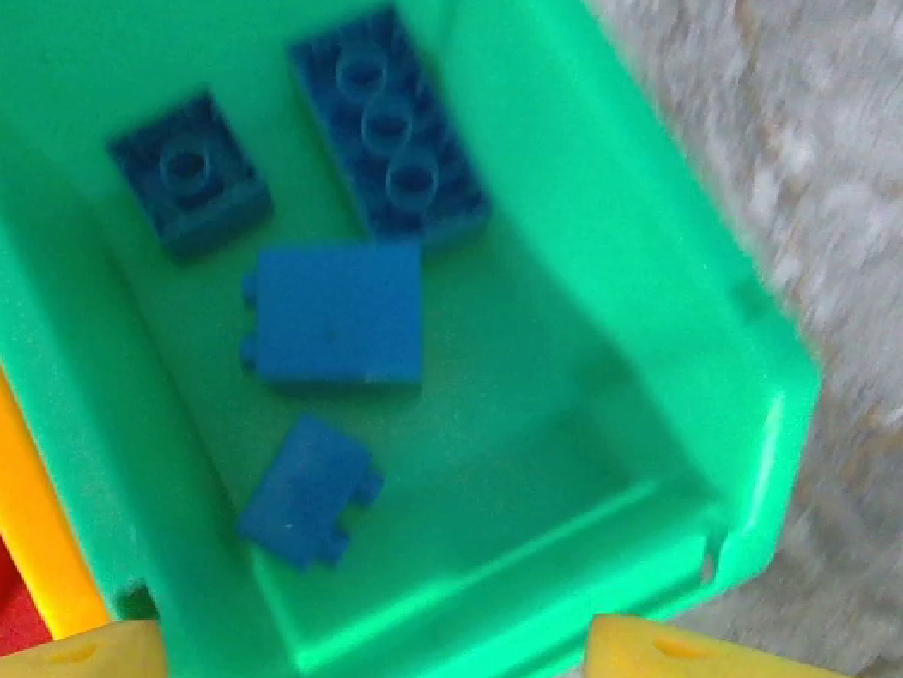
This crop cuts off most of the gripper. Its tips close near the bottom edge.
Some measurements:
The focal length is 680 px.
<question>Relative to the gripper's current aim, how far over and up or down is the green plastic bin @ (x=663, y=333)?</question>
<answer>0.056 meters to the right / 0.028 meters up.</answer>
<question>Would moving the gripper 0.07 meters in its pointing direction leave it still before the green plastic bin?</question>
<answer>No.</answer>
